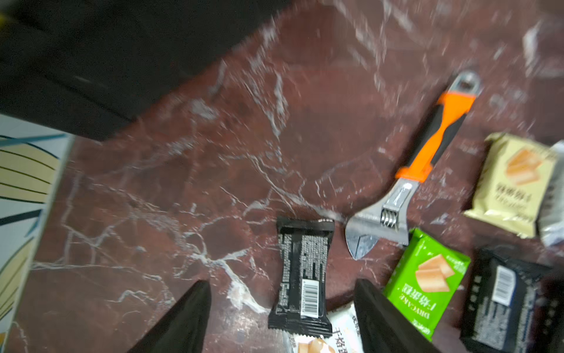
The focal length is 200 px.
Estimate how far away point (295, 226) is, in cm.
18.7
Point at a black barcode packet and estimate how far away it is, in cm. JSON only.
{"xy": [300, 275], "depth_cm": 17.5}
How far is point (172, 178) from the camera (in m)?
0.210
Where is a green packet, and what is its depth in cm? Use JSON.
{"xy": [425, 284], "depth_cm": 17.0}
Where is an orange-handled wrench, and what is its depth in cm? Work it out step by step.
Pixel: (428, 153)
Edges: (358, 259), (480, 93)
Size in the image = √((480 − 358)² + (259 − 93)²) = 206 px
Actual size ≈ 20.1 cm
Distance = focal length × actual size ÷ size in the image = 200 × 20.1 ÷ 206 = 19.5 cm
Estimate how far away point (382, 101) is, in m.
0.206
